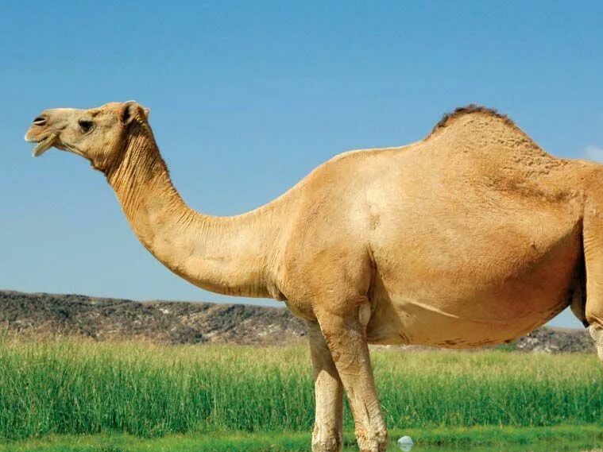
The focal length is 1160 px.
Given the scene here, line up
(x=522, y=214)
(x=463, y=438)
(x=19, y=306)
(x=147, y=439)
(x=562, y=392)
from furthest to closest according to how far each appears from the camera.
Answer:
(x=19, y=306), (x=562, y=392), (x=463, y=438), (x=147, y=439), (x=522, y=214)

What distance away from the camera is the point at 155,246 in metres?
9.99

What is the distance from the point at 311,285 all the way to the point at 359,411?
1.06 m

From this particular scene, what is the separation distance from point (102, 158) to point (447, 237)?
10.1ft

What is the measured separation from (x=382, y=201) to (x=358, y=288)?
720mm

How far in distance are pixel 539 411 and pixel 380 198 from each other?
19.4m

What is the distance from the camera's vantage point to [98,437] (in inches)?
743

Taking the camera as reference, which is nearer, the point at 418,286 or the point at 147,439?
the point at 418,286

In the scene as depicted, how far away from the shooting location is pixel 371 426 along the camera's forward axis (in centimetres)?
903

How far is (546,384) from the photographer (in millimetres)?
28195

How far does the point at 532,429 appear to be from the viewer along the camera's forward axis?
25.4 metres

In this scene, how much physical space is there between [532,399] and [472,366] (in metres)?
3.38

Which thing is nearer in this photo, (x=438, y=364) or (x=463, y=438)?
(x=463, y=438)

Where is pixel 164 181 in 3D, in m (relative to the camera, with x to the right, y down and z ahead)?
(-1.20, -0.39, 10.07)

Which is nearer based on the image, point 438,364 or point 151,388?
point 151,388

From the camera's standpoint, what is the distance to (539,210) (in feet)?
29.6

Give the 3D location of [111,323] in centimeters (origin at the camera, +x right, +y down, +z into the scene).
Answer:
(-747, 384, 4509)

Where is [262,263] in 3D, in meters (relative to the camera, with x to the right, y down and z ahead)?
(-0.33, 0.31, 9.66)

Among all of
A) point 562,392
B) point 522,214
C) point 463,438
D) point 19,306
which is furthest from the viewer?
point 19,306

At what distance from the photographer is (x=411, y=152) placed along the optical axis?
947 cm

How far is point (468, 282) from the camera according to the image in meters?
8.97

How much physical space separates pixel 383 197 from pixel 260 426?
1344cm

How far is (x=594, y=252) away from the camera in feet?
29.1
